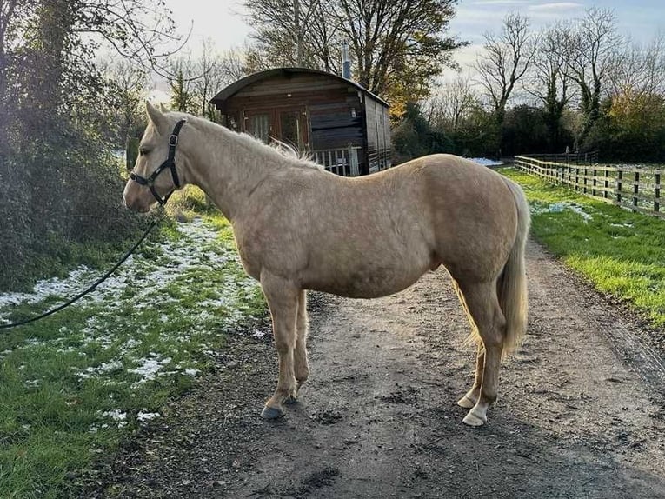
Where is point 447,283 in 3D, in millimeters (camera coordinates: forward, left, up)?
(7276, -1688, -505)

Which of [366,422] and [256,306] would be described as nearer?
[366,422]

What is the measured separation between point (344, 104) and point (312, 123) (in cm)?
125

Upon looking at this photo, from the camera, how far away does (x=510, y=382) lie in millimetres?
3954

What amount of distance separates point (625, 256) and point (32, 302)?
832cm

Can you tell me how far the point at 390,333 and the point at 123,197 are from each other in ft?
9.48

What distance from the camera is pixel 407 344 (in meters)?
4.82

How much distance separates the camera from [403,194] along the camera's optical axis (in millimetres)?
3416

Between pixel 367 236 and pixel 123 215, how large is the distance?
6.31m

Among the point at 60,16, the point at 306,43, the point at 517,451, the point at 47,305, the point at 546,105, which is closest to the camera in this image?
the point at 517,451

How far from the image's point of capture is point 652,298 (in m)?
5.65

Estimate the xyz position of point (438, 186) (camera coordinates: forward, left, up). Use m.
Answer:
(3.35, -0.72, 0.43)

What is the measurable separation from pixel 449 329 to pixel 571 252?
4.31 metres

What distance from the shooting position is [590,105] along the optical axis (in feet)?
125

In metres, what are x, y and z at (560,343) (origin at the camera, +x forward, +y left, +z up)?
(4.70, -2.16, -0.90)

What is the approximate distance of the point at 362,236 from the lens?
3381 mm

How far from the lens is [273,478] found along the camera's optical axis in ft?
9.21

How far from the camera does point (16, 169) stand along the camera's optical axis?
20.2ft

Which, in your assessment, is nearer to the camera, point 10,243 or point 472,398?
point 472,398

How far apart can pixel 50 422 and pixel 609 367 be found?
14.0 feet

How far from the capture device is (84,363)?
13.9ft

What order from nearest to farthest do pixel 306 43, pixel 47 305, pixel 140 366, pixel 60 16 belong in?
pixel 140 366
pixel 47 305
pixel 60 16
pixel 306 43
